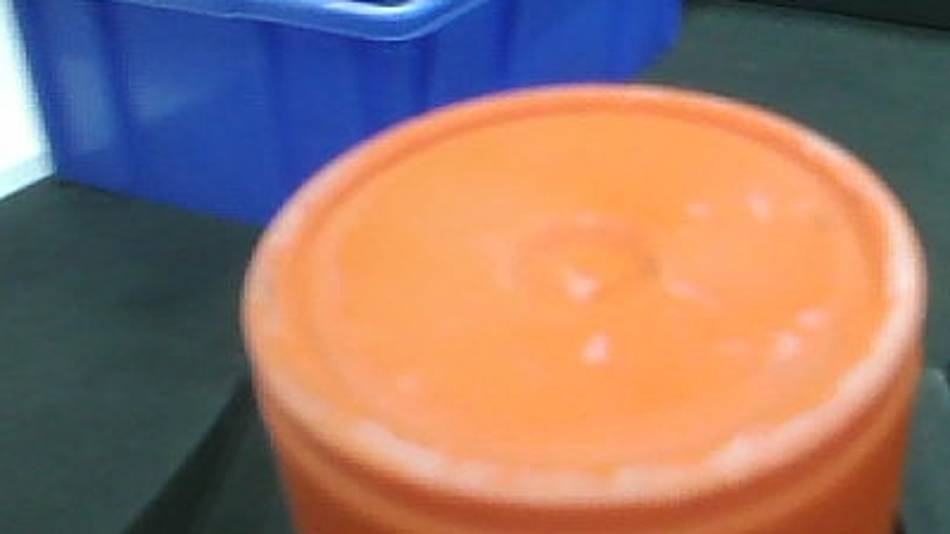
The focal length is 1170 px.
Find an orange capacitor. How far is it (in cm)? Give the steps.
Pixel: (587, 380)
Opposite edges: (262, 410), (910, 410)
Span in pixels = 910 - 262 = 648 px
Real span ≈ 4.4 cm
Depth = focal length × real span / span in pixels = 1170 × 4.4 / 648 = 7.9 cm
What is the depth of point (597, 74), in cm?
93.4
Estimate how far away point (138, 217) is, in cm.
79.9
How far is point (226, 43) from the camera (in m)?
0.696
